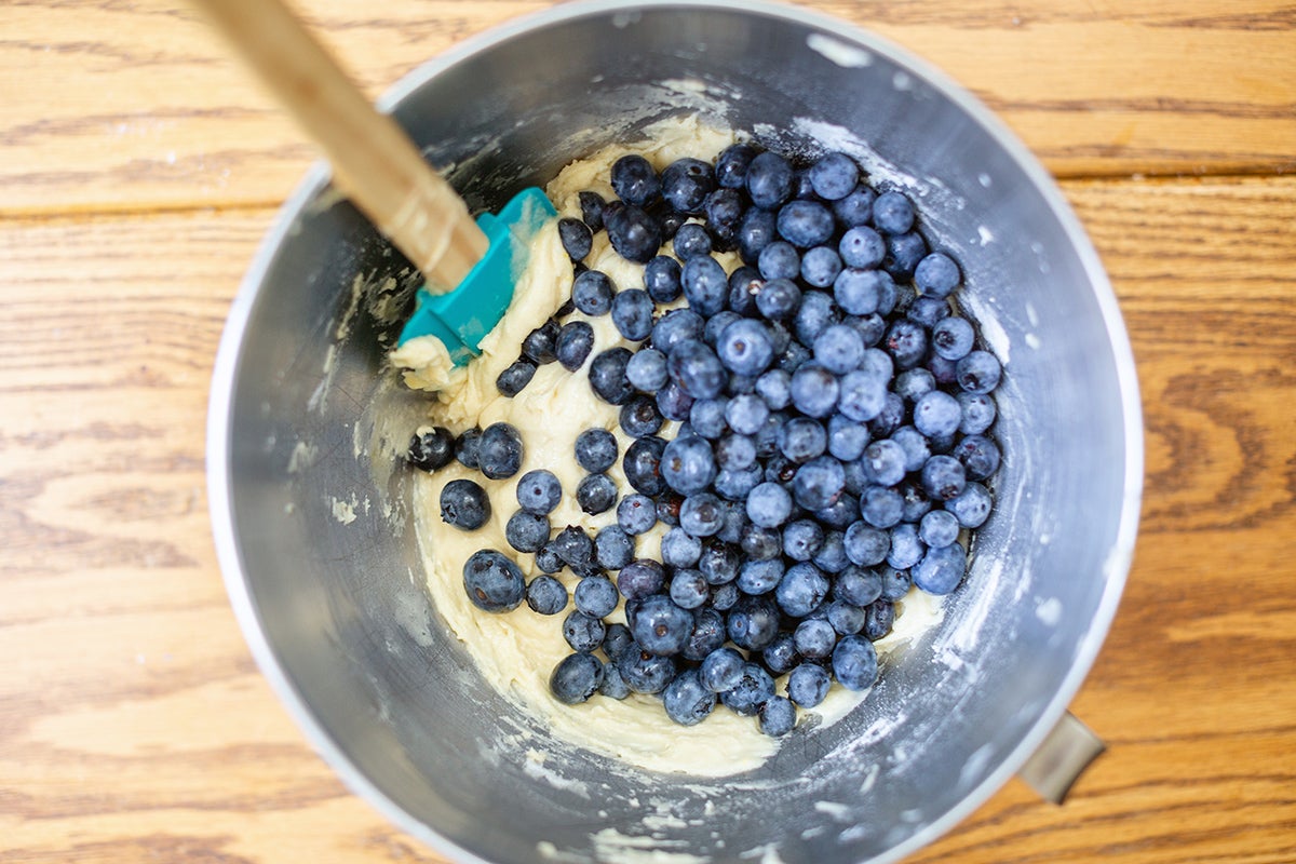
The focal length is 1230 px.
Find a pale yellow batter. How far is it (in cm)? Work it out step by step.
Location: (552, 447)
Edge pixels: (547, 188), (624, 758)
Size in the image = √((624 − 547)² + (758 − 188)²) = 575 px
Real size ≈ 16.3 cm
Distance from the camera = focal length × real size ÷ size in the image = 1230 × 16.3 ÷ 575 = 34.9 cm
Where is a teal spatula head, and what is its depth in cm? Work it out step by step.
Location: (482, 280)
Edge pixels: (441, 341), (543, 193)
Size in the image = √((543 − 441)² + (341 − 193)²) = 180 px
Real size ≈ 4.8 cm
Distance from the camera = focal length × real size ÷ size in the image = 1230 × 4.8 ÷ 180 = 32.8 cm
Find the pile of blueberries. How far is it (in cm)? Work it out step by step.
Location: (757, 440)
Edge pixels: (653, 688), (850, 160)
Size in the image = √((850 − 653)² + (688 − 160)²) = 564 px
Real size ≈ 15.4 cm
Distance from the camera = focal length × real size ÷ size in the image = 1230 × 15.4 ÷ 564 = 33.6 cm
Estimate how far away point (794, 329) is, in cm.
33.8
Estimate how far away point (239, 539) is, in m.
0.275
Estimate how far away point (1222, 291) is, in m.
0.333
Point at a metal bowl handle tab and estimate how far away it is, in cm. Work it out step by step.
Location: (1062, 758)
Edge pixels: (1036, 792), (1087, 726)
Size in the image = √((1087 − 1036)² + (792 − 726)²) = 83 px
Real size ≈ 1.9 cm
Distance from the camera = focal length × real size ÷ size in the image = 1230 × 1.9 ÷ 83 = 28.2 cm
